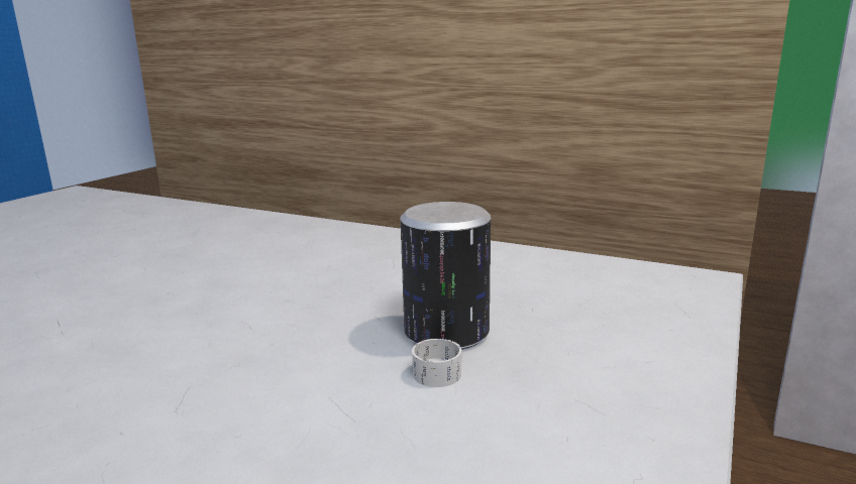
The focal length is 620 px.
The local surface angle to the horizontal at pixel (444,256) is 90 deg.
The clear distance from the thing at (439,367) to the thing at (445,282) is 0.5 in.
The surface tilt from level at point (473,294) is 90 deg.
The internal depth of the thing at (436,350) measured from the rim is 0.7 in.
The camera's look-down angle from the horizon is 18 deg.
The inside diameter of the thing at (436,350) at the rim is 1.4 in.
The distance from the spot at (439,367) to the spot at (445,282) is 2.7 in.
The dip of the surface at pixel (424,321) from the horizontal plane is 90 deg.
